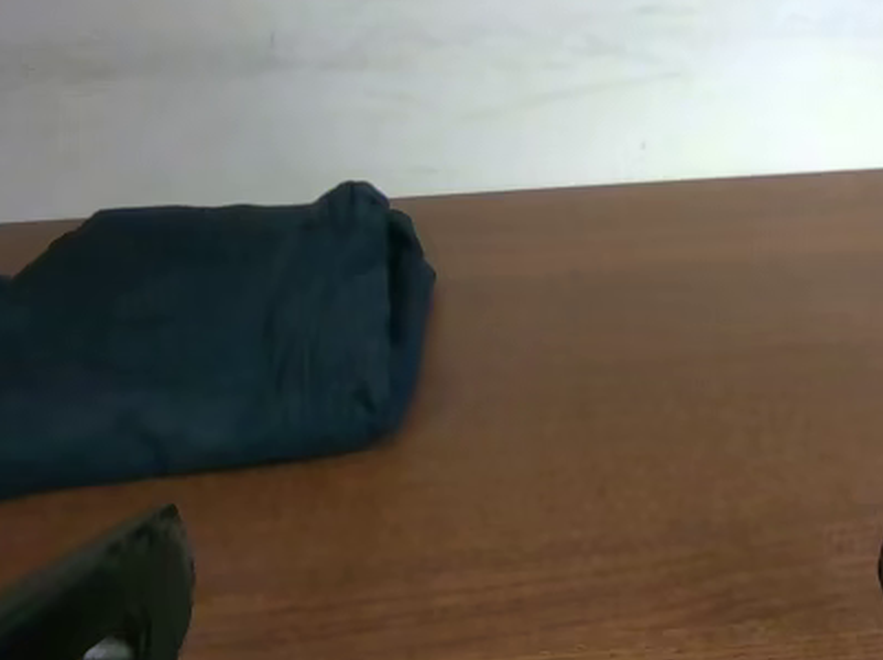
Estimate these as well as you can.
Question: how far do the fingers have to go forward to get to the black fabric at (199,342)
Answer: 9.9 in

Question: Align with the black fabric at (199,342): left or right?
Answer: left

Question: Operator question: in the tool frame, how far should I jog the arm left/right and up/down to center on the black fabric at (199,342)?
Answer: 7.1 in to the left, 4.7 in down

